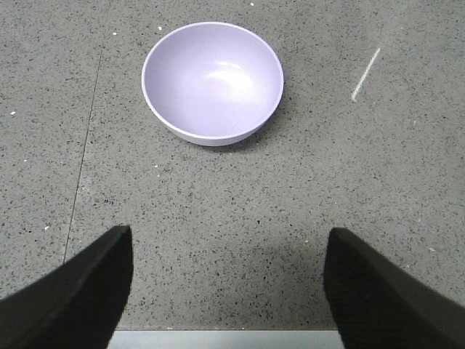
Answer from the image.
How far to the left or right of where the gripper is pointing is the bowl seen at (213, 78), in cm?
left 1.8 cm
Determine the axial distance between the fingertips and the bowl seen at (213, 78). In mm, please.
296 mm
